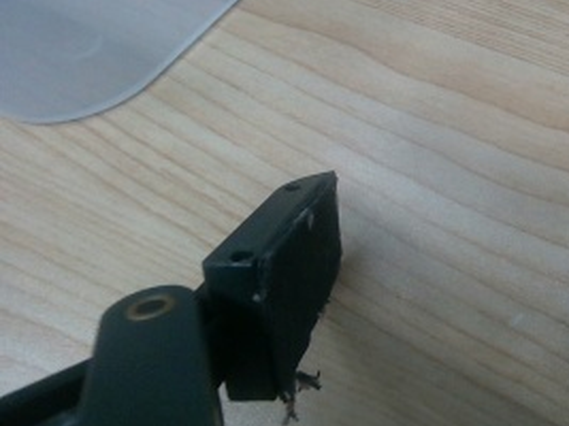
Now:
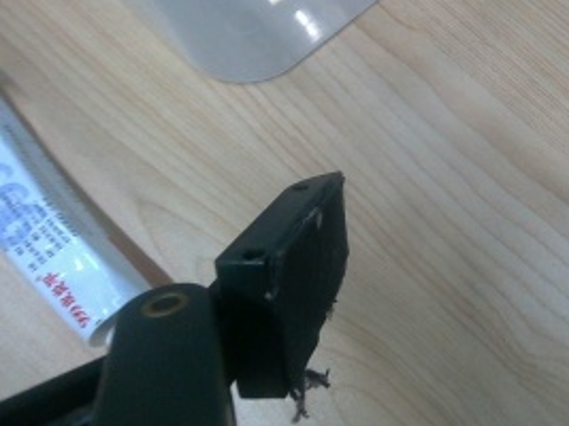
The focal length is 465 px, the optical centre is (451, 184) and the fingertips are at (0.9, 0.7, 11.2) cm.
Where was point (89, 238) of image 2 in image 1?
out of view
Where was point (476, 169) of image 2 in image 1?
[459, 137]
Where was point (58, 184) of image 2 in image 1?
out of view
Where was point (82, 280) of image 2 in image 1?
out of view
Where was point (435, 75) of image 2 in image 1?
[365, 36]
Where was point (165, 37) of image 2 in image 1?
out of view
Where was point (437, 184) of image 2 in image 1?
[399, 173]
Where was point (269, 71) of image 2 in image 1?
[120, 93]
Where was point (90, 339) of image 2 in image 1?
out of view
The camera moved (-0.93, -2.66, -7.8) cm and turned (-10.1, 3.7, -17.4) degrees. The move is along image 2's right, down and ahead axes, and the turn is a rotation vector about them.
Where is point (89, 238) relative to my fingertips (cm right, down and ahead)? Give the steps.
Match in image 1: out of view, so can't triangulate
Estimated depth: about 14.7 cm
Right of the camera: about -11.6 cm
Down from the camera: about 1.7 cm
From the fingertips = (right, down, depth) - fingertips = (-11.6, 1.7, 14.7) - (0.9, 0.7, 11.2) = (-12.5, 1.0, 3.5) cm
If I closed now, would that point be between the fingertips? no
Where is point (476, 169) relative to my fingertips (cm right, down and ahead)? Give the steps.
Match in image 1: (459, 137)
Lens distortion: small
Without the rotation = (459, 137) rotated by (10.1, -3.7, 17.4) degrees = (456, 53)
Disparity in y = 53 - 169 = -116 px
Pixels from centre = 53 - 184 = -131 px
Depth = (focal length * move down - pixels from centre * move ahead) / disparity = (465 * (-2.66) - (-131) * (-7.8)) / (-116) = (-1236.9 - 1021.8) / (-116) = -2258.7 / (-116) = 19.5 cm
Right of the camera = (x - centre x) * depth / focal length = (476 - 451) * 19.5 / 465 = 1.0 cm
Down from the camera = (y - centre y) * depth / focal length = (169 - 184) * 19.5 / 465 = -0.6 cm
From the fingertips = (right, down, depth) - fingertips = (1.0, -0.6, 19.5) - (0.9, 0.7, 11.2) = (0.1, -1.3, 8.3) cm
If I closed now, would that point be between the fingertips? no
